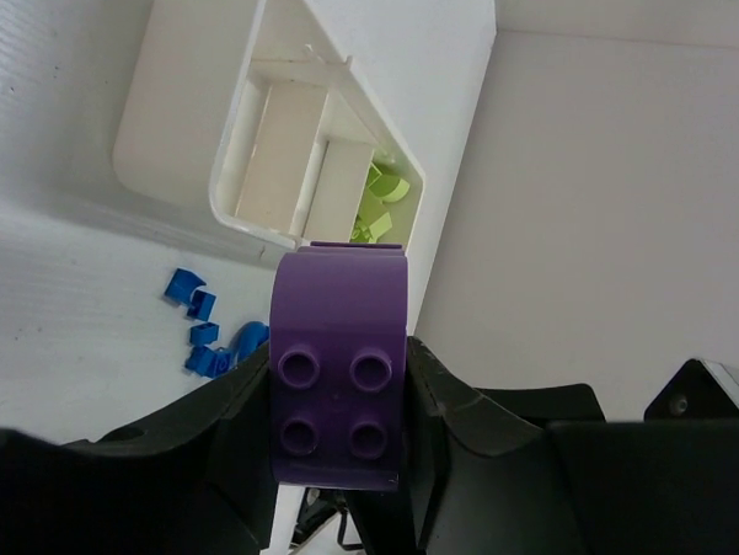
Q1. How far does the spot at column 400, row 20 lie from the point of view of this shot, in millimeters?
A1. ~440 mm

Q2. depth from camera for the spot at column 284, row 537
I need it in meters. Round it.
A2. ~0.48 m

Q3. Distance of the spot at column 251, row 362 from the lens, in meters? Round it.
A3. ~0.11 m

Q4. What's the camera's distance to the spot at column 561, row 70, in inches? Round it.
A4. ~34 in

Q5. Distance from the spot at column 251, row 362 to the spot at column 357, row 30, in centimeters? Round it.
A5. ~33 cm

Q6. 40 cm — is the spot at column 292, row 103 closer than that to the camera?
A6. yes

